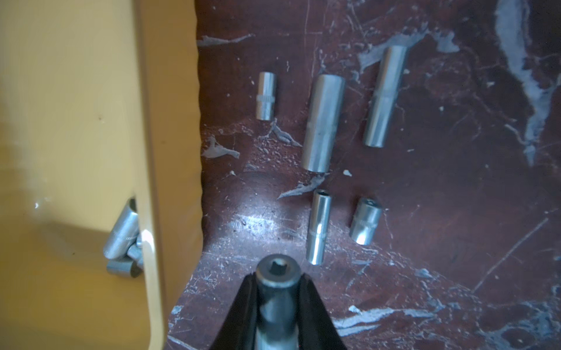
Q1. how wide the silver socket at x=384, y=97 is, in cm?
A1. 1.2 centimetres

Q2. how far away is the silver socket at x=384, y=97 from the camera in this shot
[cm]
A2. 10.4 centimetres

